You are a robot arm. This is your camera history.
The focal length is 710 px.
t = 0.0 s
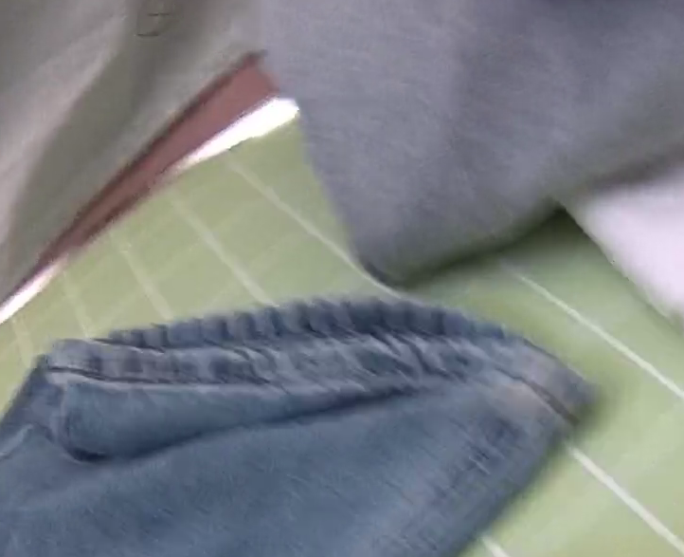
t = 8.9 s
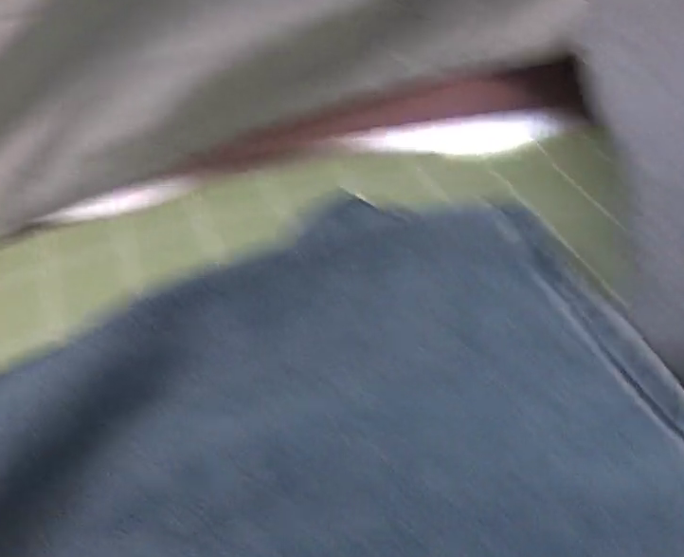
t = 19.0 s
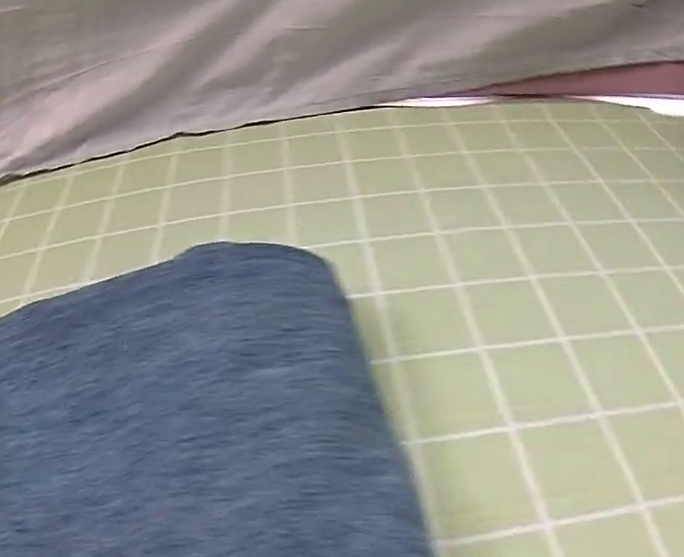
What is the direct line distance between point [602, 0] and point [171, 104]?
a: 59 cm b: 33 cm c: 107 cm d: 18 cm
b
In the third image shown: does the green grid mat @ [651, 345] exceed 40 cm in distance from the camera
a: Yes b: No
b
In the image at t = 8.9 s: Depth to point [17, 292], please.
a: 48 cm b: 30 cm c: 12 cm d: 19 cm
b
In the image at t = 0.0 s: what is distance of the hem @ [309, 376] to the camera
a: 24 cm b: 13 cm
a
